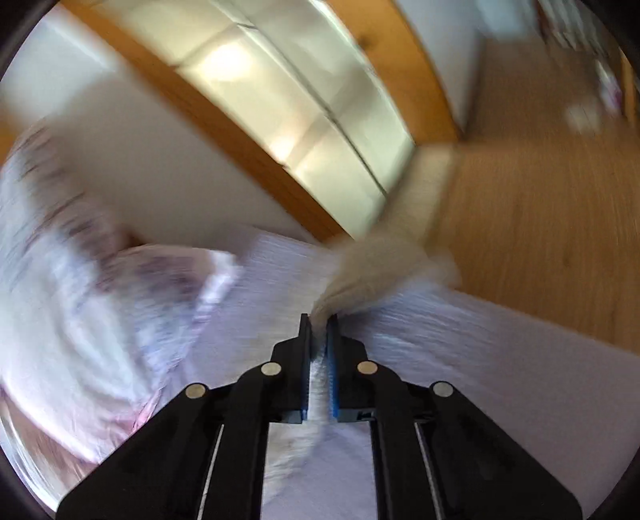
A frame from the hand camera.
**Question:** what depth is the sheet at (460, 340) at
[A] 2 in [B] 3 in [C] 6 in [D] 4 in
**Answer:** [D] 4 in

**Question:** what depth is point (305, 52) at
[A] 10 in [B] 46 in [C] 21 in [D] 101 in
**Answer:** [C] 21 in

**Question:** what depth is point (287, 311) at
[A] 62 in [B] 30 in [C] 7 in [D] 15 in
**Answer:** [C] 7 in

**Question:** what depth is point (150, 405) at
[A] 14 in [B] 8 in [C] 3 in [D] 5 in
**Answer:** [B] 8 in

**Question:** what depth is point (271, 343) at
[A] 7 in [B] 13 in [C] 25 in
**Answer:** [A] 7 in

